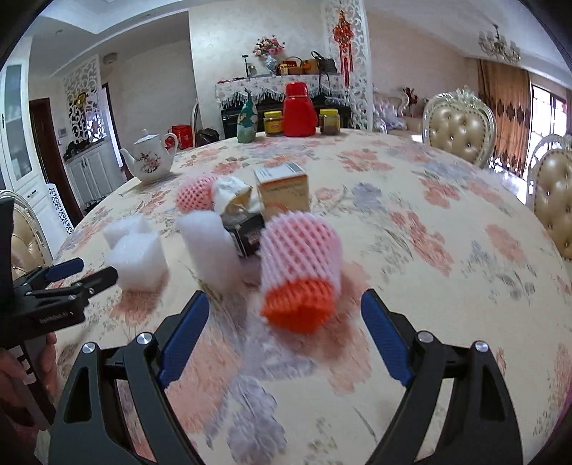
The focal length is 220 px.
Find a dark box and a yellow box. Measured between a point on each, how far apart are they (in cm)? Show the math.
Dark box: pixel (245, 226), depth ≈ 23.0 cm
Yellow box: pixel (282, 187), depth ≈ 22.3 cm
Offset across the image ≈ 5.6 cm
Depth offset = 23.0 - 22.3 = 0.7 cm
Total distance = √(offset across the image² + depth offset²) = √(5.6² + 0.7²) = 5.6 cm
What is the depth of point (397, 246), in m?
0.264
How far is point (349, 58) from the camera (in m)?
1.900
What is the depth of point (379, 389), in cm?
12.9
